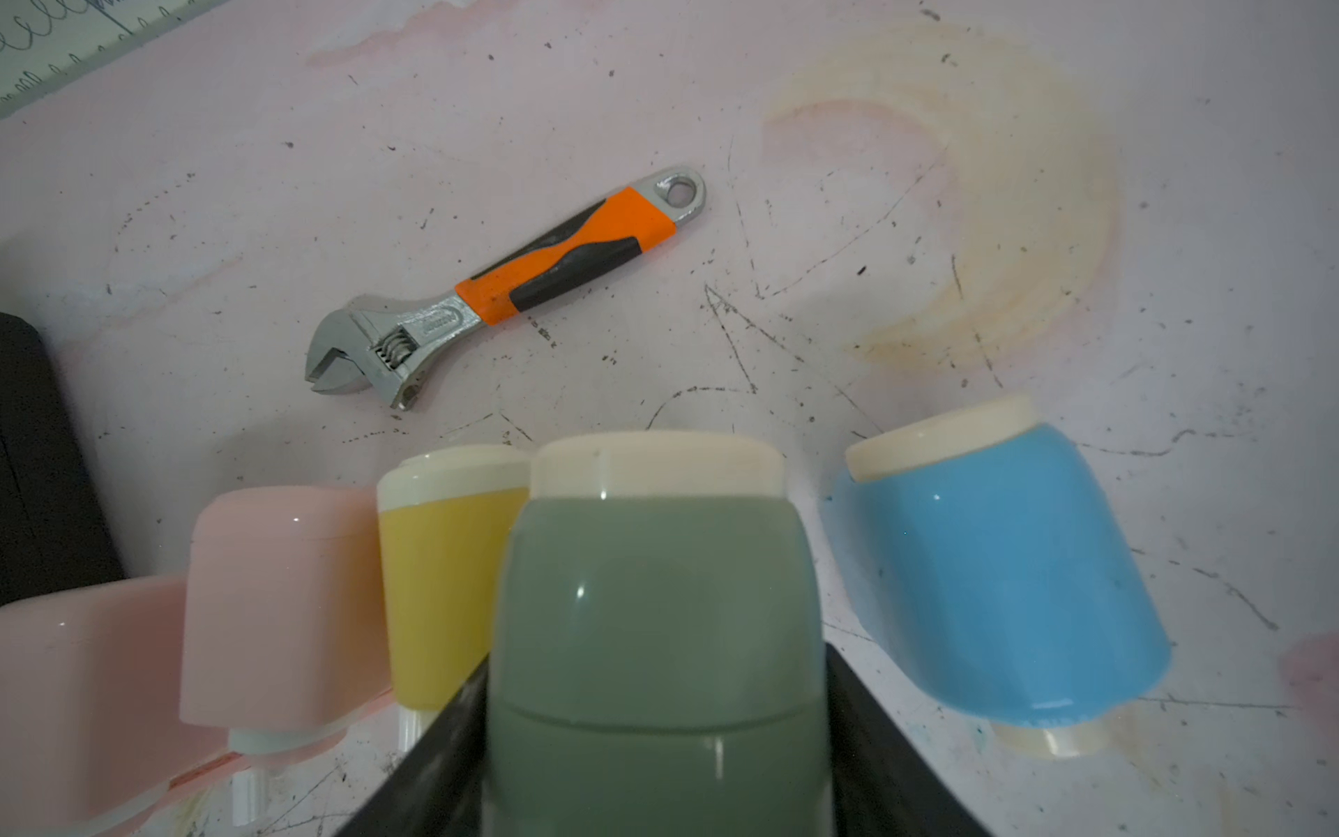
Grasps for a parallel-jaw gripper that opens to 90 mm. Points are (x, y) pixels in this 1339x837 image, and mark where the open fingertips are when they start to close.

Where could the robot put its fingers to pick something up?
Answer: [[495, 252], [521, 343]]

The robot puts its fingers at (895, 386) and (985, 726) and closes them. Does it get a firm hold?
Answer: Yes

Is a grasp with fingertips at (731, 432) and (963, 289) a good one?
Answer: No

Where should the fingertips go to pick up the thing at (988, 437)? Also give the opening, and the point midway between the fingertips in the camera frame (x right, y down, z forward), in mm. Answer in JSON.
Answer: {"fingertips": [[829, 642], [1124, 504]], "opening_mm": 88, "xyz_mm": [88, 45, 132]}

